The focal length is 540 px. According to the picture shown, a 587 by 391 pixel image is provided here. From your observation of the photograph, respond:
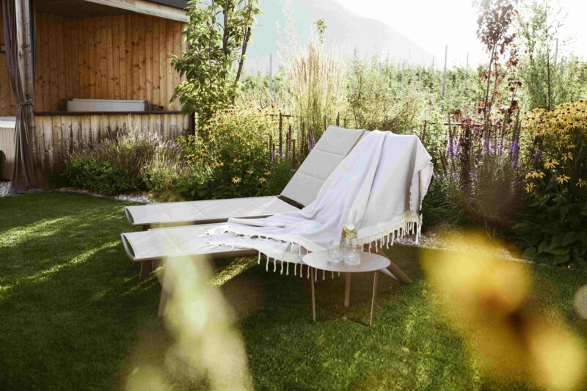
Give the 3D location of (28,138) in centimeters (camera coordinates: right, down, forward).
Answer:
(-309, -67, 626)

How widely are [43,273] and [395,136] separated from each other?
8.03 ft

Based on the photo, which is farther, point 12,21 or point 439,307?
point 12,21

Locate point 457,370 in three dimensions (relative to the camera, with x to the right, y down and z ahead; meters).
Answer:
(0.72, 0.77, 2.36)

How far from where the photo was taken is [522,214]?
162 inches

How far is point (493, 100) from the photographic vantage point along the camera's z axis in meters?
5.34

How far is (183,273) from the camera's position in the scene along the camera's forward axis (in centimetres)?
301

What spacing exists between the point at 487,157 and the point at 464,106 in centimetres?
263

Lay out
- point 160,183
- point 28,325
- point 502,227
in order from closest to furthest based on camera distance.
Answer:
point 28,325, point 502,227, point 160,183

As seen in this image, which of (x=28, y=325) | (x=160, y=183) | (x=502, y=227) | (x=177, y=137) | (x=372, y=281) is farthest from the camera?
(x=177, y=137)

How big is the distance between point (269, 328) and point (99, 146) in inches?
184

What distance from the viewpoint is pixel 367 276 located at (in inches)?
141

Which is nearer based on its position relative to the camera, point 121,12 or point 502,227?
point 502,227

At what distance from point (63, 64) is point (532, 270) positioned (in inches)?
331

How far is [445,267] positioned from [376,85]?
269 cm

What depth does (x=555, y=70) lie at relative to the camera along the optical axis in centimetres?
587

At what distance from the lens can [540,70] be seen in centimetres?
589

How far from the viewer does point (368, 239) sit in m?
3.16

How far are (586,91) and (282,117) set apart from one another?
3402 mm

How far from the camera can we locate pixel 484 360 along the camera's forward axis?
8.00 ft

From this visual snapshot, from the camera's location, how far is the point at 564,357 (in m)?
2.48

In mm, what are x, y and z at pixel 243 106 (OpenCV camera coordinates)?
(-571, -1033, 6203)

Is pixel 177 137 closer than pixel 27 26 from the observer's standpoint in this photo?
No
